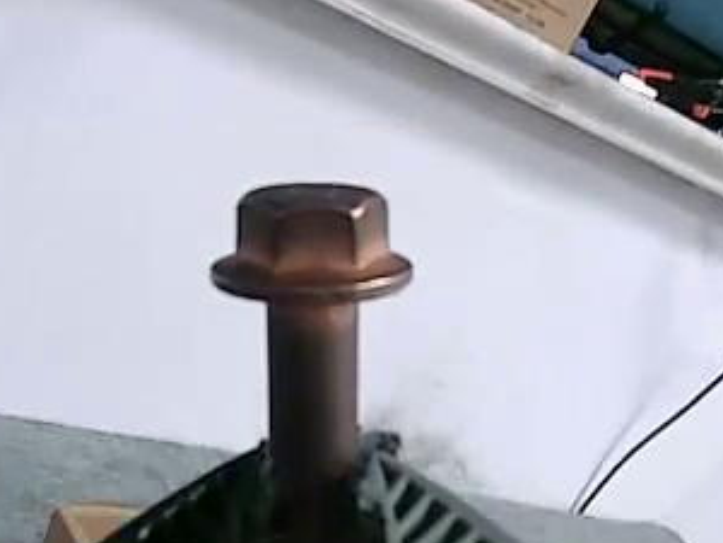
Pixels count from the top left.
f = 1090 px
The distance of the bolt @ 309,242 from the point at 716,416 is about 68.3 centimetres.
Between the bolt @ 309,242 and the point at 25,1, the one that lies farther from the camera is the point at 25,1.
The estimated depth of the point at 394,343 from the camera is 61.6 centimetres.
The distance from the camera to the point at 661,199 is 65.8 centimetres.
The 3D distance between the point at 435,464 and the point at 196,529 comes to 56.2 centimetres.
